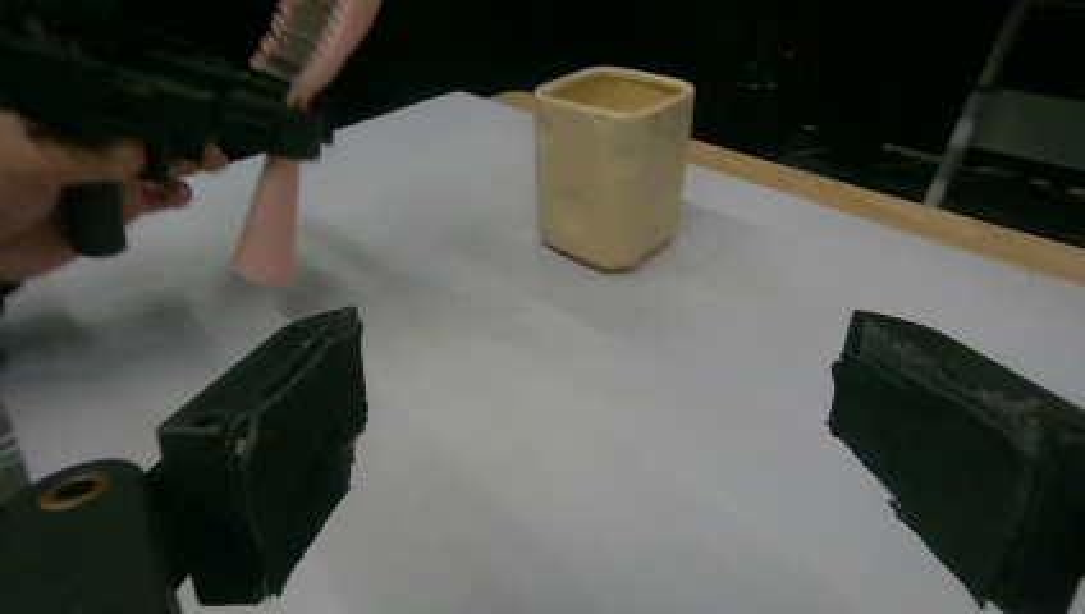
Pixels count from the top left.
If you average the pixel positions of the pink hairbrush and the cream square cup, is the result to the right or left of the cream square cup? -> Left
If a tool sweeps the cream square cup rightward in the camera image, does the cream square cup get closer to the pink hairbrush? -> No
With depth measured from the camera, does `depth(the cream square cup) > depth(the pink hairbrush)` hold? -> Yes
